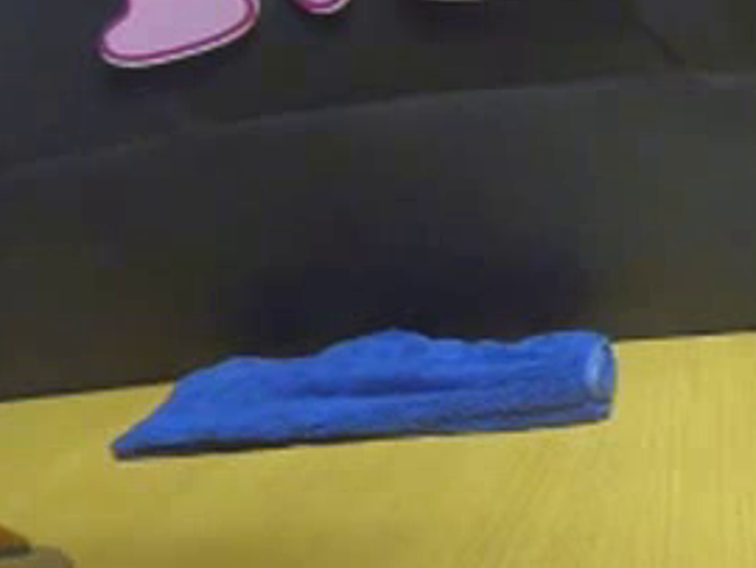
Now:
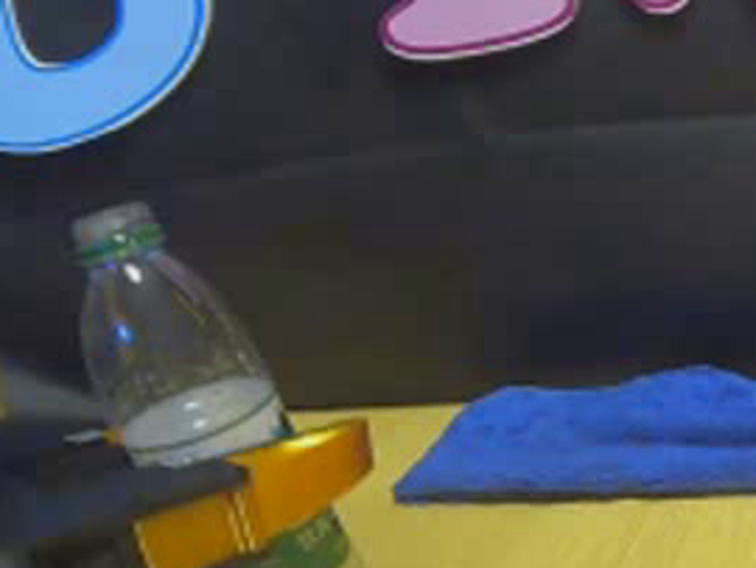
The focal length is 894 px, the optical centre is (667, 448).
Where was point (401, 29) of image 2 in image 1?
[115, 41]
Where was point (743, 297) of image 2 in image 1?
[418, 264]
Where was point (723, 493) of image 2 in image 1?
[384, 438]
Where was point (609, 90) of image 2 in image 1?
[294, 82]
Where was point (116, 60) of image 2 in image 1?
out of view
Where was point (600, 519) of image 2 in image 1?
[274, 463]
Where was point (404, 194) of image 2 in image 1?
[129, 186]
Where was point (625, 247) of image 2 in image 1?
[312, 223]
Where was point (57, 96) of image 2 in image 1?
out of view
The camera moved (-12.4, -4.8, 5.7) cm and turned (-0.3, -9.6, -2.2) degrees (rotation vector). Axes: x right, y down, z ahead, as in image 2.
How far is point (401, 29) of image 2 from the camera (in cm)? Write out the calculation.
In image 1: (115, 41)
Lens distortion: too large to triangulate
Depth ≈ 50.6 cm
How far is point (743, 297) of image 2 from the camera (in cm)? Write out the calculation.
In image 1: (418, 264)
Lens distortion: too large to triangulate
Depth ≈ 61.0 cm
